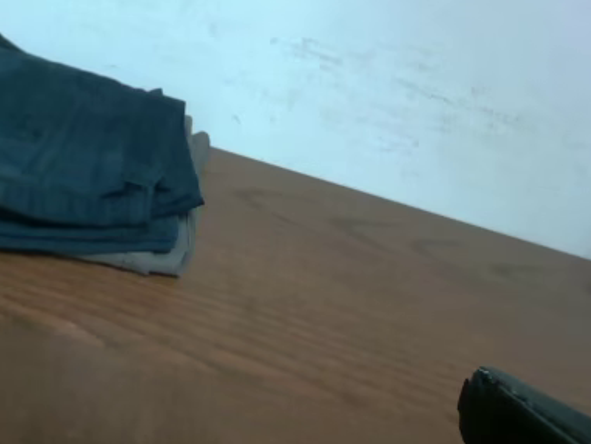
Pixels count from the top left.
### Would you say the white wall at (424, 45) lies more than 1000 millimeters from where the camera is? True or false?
false

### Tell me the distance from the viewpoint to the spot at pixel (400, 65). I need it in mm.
about 573 millimeters

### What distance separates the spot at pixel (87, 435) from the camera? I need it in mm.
about 248 millimeters

